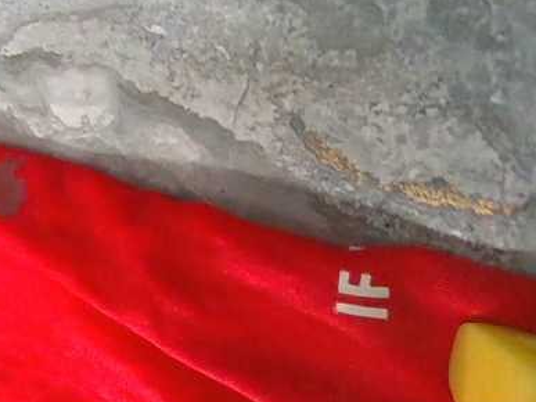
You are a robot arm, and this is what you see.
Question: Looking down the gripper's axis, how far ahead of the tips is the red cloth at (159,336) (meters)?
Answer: 0.021 m

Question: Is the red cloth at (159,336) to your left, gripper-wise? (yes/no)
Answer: Yes

